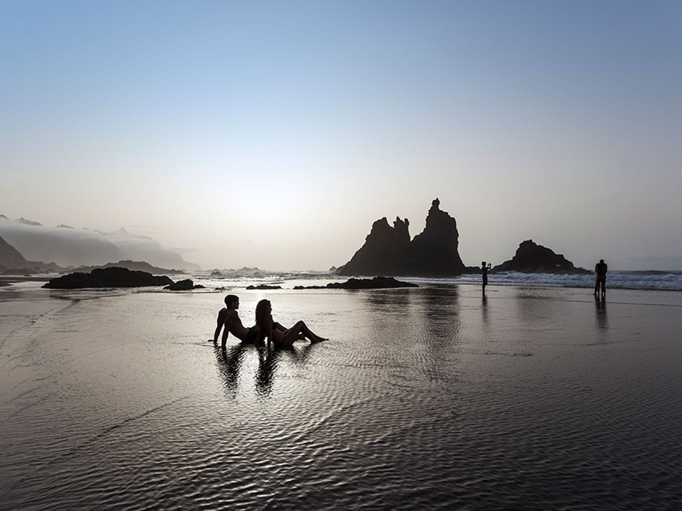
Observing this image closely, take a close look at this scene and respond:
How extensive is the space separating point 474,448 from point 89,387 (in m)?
4.86

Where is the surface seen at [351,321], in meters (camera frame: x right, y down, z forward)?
(0.35, 2.17, 13.50)

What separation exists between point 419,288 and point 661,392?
3345 centimetres

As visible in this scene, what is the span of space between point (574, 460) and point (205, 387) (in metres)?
4.33

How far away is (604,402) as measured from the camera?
467 cm

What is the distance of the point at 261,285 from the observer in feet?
135

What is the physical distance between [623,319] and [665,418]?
10700 millimetres

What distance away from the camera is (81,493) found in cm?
277

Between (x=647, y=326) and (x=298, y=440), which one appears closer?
(x=298, y=440)

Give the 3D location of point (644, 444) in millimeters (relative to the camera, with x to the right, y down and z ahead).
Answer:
(2572, 1612, 3423)

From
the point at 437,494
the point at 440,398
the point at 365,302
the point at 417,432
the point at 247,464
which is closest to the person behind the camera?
the point at 437,494

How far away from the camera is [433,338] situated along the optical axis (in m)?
9.81

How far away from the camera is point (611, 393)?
5.02m

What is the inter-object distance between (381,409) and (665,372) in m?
4.80

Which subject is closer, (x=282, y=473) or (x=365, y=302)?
(x=282, y=473)

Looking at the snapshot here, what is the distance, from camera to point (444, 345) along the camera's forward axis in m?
8.78

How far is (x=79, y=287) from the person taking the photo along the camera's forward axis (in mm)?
36140

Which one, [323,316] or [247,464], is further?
[323,316]

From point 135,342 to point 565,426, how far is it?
852 centimetres

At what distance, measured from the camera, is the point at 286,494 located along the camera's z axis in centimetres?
268

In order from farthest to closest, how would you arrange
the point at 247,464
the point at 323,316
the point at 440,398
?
the point at 323,316 → the point at 440,398 → the point at 247,464

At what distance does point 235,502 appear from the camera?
8.56 ft

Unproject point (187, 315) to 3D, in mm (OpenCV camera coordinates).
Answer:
(-5492, 2188, 15402)
